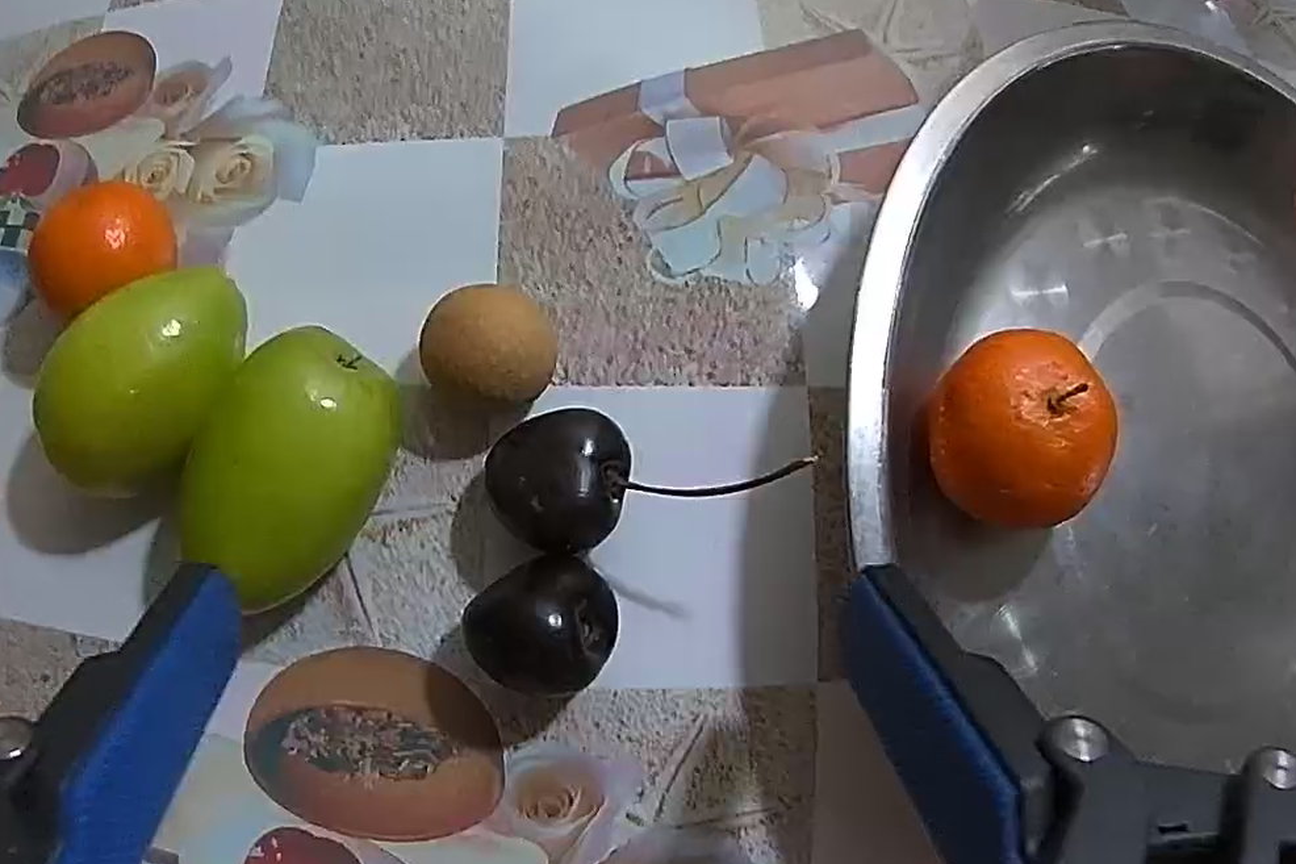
Q1. Reading the photo row by row from the bottom, which of the small dark round fruit at pixel 539,631 or the orange at pixel 1021,424 would you reach first? Format: JSON
A1. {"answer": "the small dark round fruit"}

Q2. A sideways reach starts at the small dark round fruit at pixel 539,631 and ends at the orange at pixel 1021,424. Which image direction is that, left or right? Format: JSON
A2. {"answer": "right"}

Q3. To push the large steel bowl at pixel 1116,186 off the nearer of the photo's left and right edges, which side of it do I poke, right or left? Format: JSON
A3. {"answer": "left"}

Q4. Which way could the small dark round fruit at pixel 539,631 slide in the image and risk hitting the orange at pixel 1021,424, left or right? Format: JSON
A4. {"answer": "right"}

